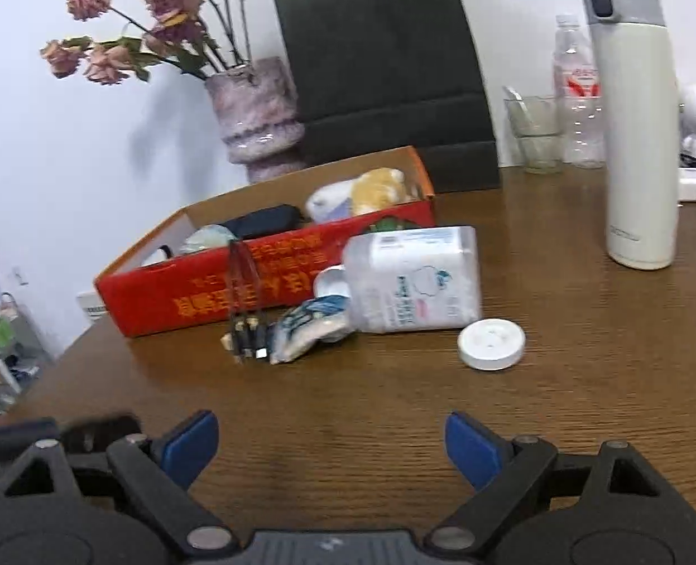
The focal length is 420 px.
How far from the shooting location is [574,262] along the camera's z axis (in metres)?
0.30

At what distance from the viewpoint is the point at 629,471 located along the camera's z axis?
70 millimetres

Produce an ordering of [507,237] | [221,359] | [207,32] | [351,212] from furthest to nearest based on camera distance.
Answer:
[207,32], [351,212], [507,237], [221,359]

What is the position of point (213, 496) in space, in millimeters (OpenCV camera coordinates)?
(-72, 113, 192)

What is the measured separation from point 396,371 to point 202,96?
2.194ft

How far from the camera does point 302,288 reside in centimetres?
33.6

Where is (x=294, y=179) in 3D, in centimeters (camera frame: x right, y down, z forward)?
(-6.7, -13.3, 51.9)

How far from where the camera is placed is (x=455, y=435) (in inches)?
4.66

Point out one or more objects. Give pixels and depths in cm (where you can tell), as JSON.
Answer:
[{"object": "white round puck", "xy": [492, 343], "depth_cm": 23.3}, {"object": "plastic jar", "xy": [413, 279], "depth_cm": 25.1}, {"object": "black paper bag", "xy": [388, 67], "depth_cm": 47.9}, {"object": "small blue-white packet", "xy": [310, 327], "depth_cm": 27.8}, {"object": "red cardboard box", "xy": [221, 296], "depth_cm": 34.6}, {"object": "glass", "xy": [536, 134]}]

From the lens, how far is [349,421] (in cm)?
22.0

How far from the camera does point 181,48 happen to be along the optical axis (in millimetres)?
530

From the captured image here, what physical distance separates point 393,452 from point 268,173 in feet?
1.65

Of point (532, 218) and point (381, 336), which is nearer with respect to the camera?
point (381, 336)

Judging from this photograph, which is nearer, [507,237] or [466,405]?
[466,405]

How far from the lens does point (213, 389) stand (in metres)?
0.28

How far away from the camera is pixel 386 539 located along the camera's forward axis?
0.05 m

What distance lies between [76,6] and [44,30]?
495 millimetres

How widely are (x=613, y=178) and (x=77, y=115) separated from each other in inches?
41.26
